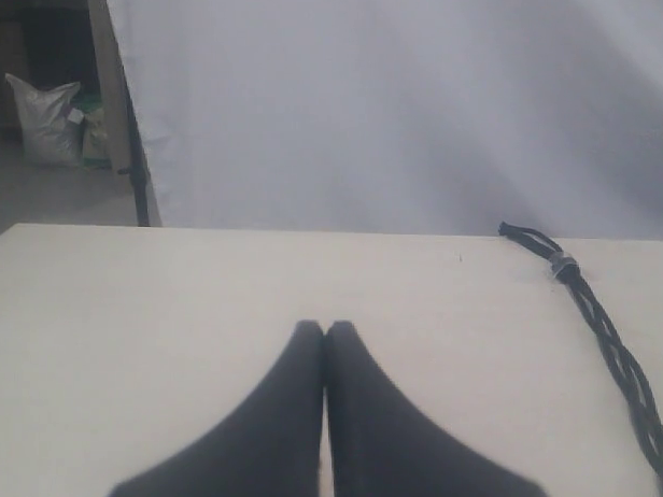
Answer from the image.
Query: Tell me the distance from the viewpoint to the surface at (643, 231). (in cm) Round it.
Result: About 95 centimeters.
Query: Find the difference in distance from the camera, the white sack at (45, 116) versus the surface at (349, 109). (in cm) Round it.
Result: About 204 centimeters.
